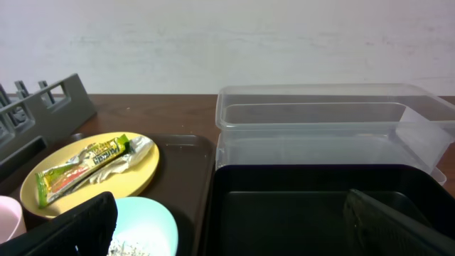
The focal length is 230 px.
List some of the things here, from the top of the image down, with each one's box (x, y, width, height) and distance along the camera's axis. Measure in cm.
- clear plastic container: [216, 85, 239, 98]; 28.5 cm
- yellow plate: [20, 132, 139, 86]; 33.9 cm
- brown tray: [0, 134, 215, 121]; 33.9 cm
- snack bar wrapper: [36, 134, 93, 74]; 31.8 cm
- snack bar wrapper: [72, 136, 82, 55]; 36.0 cm
- black plastic bin: [203, 165, 252, 91]; 29.4 cm
- light blue bowl: [113, 197, 65, 59]; 25.4 cm

